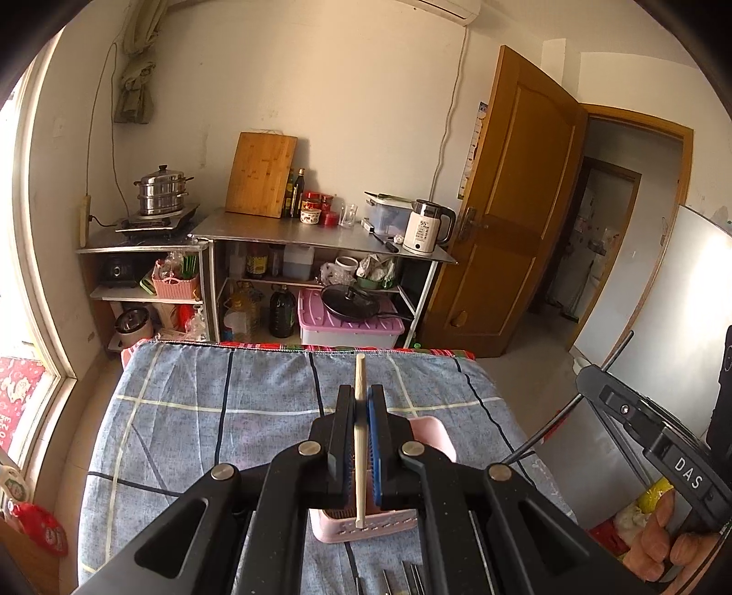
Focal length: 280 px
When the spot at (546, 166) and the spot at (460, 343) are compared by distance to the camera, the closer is the spot at (546, 166).
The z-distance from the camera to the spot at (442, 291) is 152 centimeters.
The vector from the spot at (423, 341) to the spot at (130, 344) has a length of 170 centimeters.
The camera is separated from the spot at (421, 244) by 122 centimeters.
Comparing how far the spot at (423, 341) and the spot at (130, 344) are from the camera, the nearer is the spot at (130, 344).
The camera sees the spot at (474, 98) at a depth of 121 centimeters.
